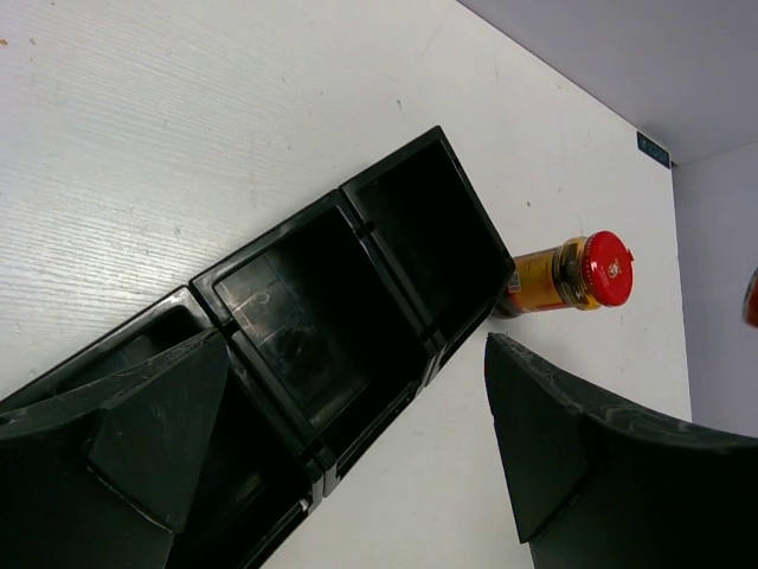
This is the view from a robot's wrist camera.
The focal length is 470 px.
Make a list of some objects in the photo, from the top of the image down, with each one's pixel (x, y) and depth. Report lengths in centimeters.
- black plastic bin: [423, 215], 43.6 cm
- glass jar with red lid: [593, 272], 38.1 cm
- black plastic bin: [308, 305], 37.7 cm
- black plastic bin: [257, 480], 32.9 cm

